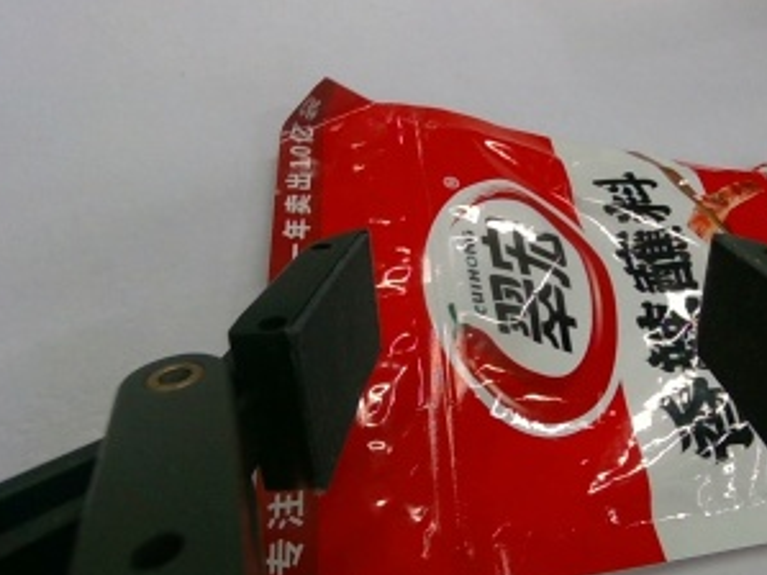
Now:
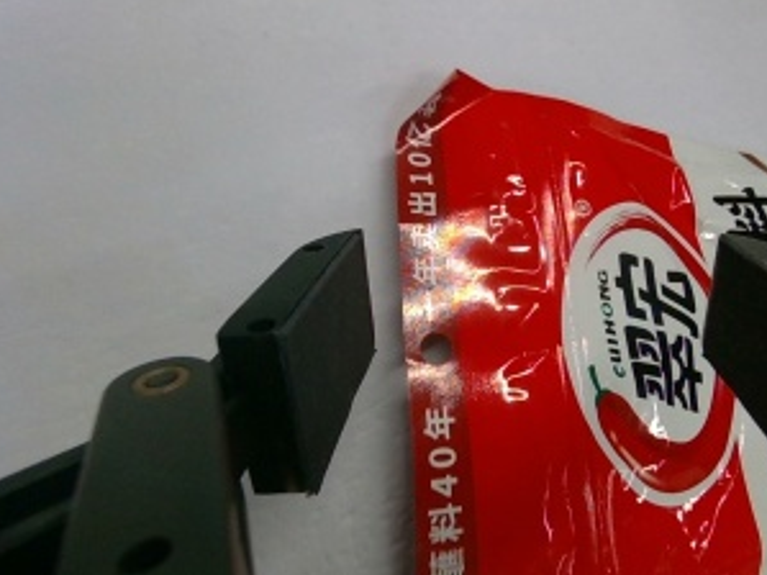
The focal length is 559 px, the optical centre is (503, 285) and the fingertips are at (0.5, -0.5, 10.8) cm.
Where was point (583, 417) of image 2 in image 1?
[441, 347]
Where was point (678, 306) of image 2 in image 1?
[546, 260]
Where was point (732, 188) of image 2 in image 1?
[612, 174]
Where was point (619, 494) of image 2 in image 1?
[482, 419]
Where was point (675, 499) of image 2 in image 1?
[551, 429]
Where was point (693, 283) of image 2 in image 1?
[565, 243]
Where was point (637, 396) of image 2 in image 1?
[499, 331]
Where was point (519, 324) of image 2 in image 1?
[380, 271]
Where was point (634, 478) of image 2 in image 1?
[500, 405]
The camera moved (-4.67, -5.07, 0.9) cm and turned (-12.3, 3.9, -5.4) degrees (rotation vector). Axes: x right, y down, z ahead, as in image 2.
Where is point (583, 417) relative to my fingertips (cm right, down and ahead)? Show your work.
Same point in image 1: (441, 347)
Lens distortion: small
Corrected for the turn = (441, 347) rotated by (12.3, -3.9, 5.4) degrees = (402, 219)
Parallax in y = 219 − 417 = -198 px
Pixels from centre = 219 − 285 = -66 px
Depth = (focal length × move down − pixels from centre × move ahead) ÷ parallax = (559 × (-5.07) − (-66) × 0.9) ÷ (-198) = (-2834.13 − (-59.4)) ÷ (-198) = -2774.73 ÷ (-198) = 14.0 cm
Right of the camera = (x − centre x) × depth ÷ focal length = (583 − 503) × 14.0 ÷ 559 = 2.0 cm
Down from the camera = (y − centre y) × depth ÷ focal length = (417 − 285) × 14.0 ÷ 559 = 3.3 cm
From the fingertips = (right, down, depth) − fingertips = (2.0, 3.3, 14.0) − (0.5, -0.5, 10.8) = (1.5, 3.8, 3.2) cm
Would closing now pinch that exact spot? no
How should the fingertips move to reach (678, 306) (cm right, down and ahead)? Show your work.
Same point in image 1: (546, 260)
Lens distortion: small
Corrected for the turn = (546, 260) rotated by (12.3, -3.9, 5.4) degrees = (517, 140)
Parallax in y = 140 − 306 = -166 px
Pixels from centre = 140 − 285 = -145 px
Depth = (focal length × move down − pixels from centre × move ahead) ÷ parallax = (559 × (-5.07) − (-145) × 0.9) ÷ (-166) = (-2834.13 − (-130.5)) ÷ (-166) = -2703.63 ÷ (-166) = 16.3 cm
Right of the camera = (x − centre x) × depth ÷ focal length = (678 − 503) × 16.3 ÷ 559 = 5.1 cm
Down from the camera = (y − centre y) × depth ÷ focal length = (306 − 285) × 16.3 ÷ 559 = 0.6 cm
From the fingertips = (right, down, depth) − fingertips = (5.1, 0.6, 16.3) − (0.5, -0.5, 10.8) = (4.6, 1.1, 5.5) cm
Would closing now pinch that exact spot? no
